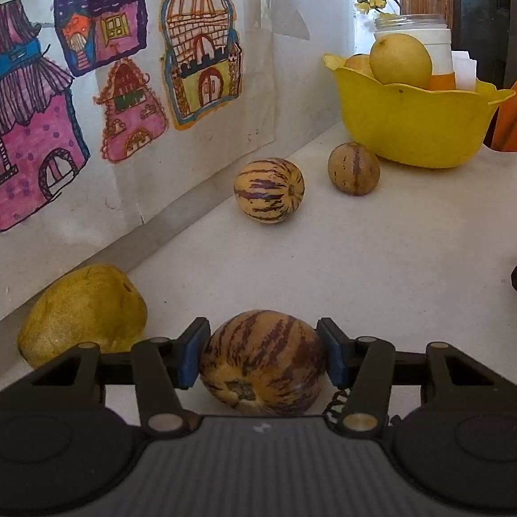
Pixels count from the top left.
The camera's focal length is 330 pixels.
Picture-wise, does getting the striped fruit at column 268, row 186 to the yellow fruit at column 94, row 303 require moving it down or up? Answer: Down.
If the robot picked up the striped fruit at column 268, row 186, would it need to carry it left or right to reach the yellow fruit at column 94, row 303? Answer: Left.
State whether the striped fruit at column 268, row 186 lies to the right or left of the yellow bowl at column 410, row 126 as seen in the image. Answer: Left.
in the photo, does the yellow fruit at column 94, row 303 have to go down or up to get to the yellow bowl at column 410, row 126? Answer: Up.
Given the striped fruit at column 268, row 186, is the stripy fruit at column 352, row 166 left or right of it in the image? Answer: Right.
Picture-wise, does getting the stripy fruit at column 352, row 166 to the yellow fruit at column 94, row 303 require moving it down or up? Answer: Down.
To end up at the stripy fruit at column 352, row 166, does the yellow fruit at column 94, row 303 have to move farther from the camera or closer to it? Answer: Farther.
